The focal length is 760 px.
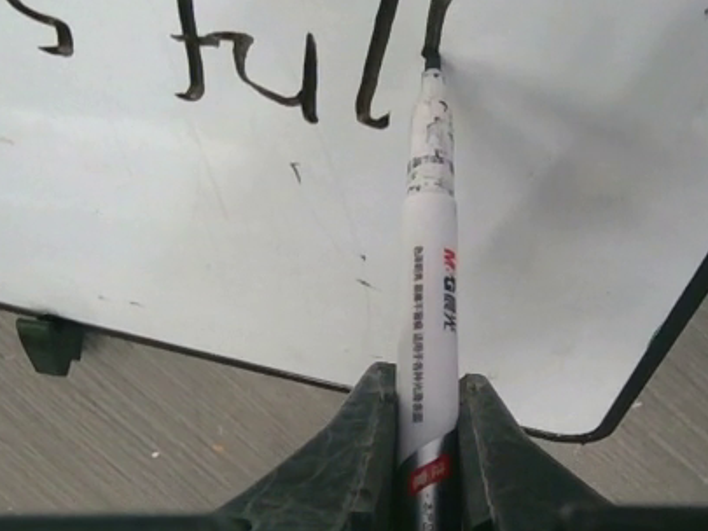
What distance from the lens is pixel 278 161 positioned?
19.2 centimetres

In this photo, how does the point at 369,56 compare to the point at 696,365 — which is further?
the point at 696,365

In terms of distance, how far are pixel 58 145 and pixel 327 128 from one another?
3.32 inches

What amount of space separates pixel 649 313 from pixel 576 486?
0.417 feet

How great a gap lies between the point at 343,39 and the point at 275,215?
0.069 meters

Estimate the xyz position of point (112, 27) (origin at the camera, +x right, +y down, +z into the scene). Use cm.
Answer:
(-5.1, -5.1, 17.2)

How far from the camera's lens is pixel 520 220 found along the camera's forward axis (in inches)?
7.20

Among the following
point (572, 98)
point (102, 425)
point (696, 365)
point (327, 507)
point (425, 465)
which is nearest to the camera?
point (327, 507)

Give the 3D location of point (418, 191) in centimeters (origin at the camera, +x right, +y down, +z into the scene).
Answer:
(1.2, -1.4, 14.2)

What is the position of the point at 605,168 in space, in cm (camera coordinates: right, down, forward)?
(5.5, -2.1, 15.9)

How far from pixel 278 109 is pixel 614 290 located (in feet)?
0.319

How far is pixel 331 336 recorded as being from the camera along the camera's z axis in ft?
0.868

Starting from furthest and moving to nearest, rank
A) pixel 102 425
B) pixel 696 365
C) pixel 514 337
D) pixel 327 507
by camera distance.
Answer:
pixel 102 425, pixel 696 365, pixel 514 337, pixel 327 507

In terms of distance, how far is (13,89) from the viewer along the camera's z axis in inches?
7.97

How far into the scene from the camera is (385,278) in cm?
22.2

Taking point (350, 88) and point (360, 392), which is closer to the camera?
point (360, 392)

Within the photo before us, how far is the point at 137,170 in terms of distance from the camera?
215 mm

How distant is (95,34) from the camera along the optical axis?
6.93 inches

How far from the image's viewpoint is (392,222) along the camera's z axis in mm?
198

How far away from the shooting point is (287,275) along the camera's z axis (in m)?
0.238

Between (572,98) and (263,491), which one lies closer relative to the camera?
(263,491)

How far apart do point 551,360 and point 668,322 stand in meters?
0.045

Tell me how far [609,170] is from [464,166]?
0.108 ft
